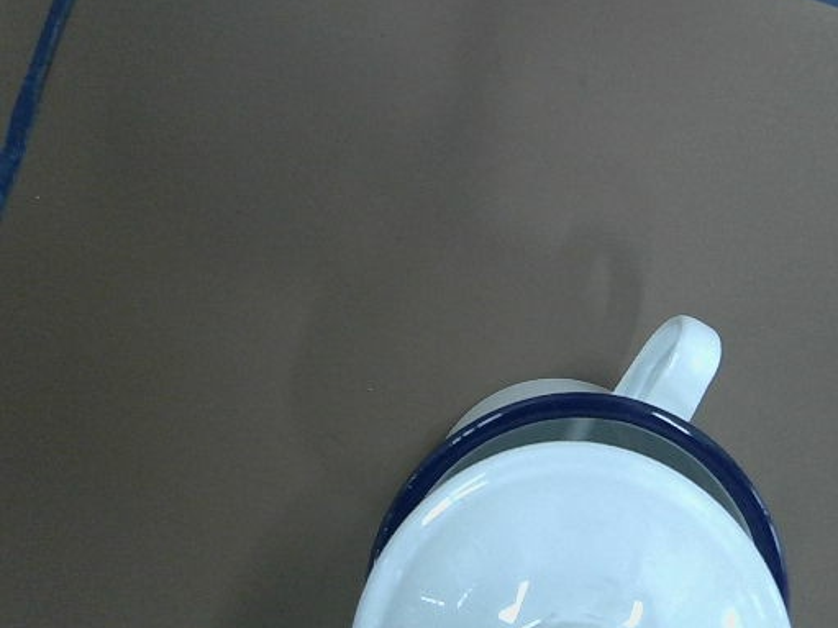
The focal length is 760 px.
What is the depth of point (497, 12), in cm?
29.9
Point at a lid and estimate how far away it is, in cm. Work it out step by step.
Location: (563, 551)
Endpoints: (382, 554), (758, 554)
Size in the image = 758 - 382 = 376 px
Physical size ≈ 8.8 cm
Depth = focal length × physical size / size in the image = 760 × 8.8 / 376 = 17.8 cm
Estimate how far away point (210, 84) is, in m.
0.29
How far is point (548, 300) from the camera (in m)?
0.30
